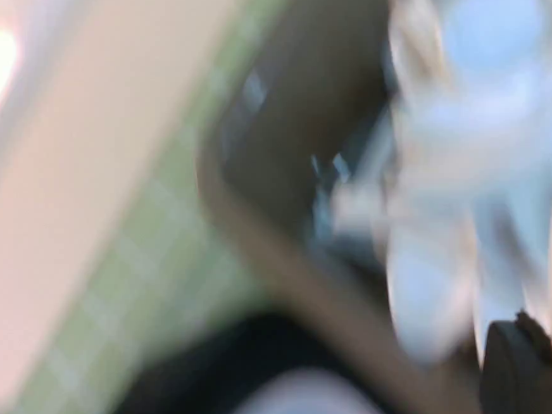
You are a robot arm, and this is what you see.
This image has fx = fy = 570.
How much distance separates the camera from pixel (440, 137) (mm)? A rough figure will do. 251 millimeters
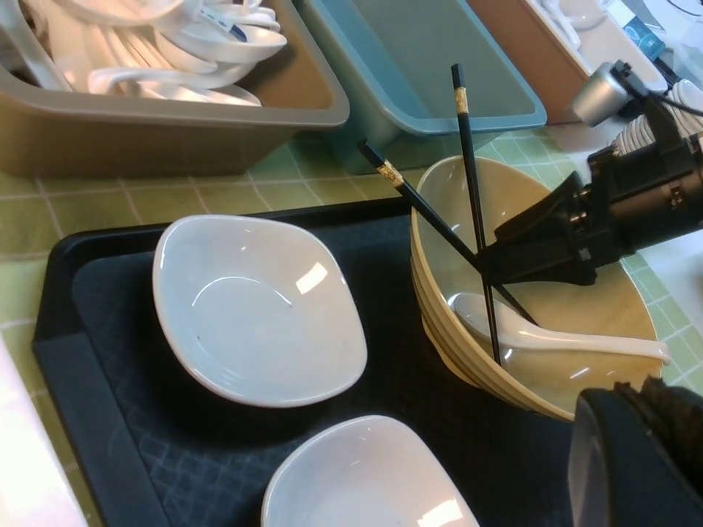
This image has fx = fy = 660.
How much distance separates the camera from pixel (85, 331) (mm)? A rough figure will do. 343 millimeters
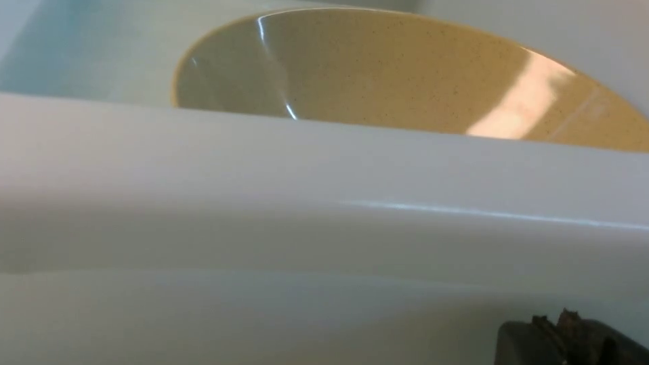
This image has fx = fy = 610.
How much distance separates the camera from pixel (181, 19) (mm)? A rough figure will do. 500 millimeters
